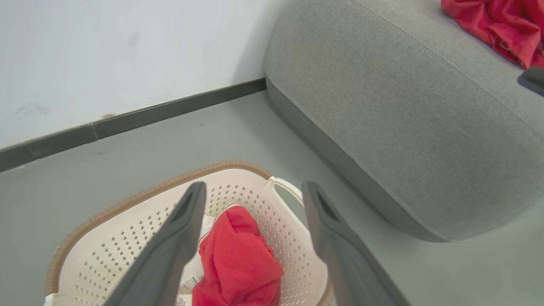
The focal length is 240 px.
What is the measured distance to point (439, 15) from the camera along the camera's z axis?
0.394m

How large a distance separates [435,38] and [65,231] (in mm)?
628

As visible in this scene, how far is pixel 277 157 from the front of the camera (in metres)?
0.575

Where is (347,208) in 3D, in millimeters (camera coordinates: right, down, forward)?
(167, 124, 552)

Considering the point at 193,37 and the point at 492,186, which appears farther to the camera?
the point at 193,37

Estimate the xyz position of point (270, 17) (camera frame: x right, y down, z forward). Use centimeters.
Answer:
(-0.4, -30.1, 53.3)

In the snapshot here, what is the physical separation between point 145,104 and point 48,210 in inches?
9.94

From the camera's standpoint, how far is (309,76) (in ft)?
1.613

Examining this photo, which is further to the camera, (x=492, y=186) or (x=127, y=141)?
(x=127, y=141)

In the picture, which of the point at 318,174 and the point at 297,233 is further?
the point at 318,174

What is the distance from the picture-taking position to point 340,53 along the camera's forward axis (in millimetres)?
433

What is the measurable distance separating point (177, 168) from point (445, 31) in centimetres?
51.0

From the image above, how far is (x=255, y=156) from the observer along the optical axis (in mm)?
555

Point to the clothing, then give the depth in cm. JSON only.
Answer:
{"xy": [234, 275], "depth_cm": 29.9}

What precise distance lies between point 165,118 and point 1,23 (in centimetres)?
30.4

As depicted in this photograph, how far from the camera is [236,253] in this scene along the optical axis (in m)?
0.295

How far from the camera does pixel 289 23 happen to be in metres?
0.487

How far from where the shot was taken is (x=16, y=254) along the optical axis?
0.304 m

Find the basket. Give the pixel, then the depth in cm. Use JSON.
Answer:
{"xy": [106, 245], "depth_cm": 26.9}
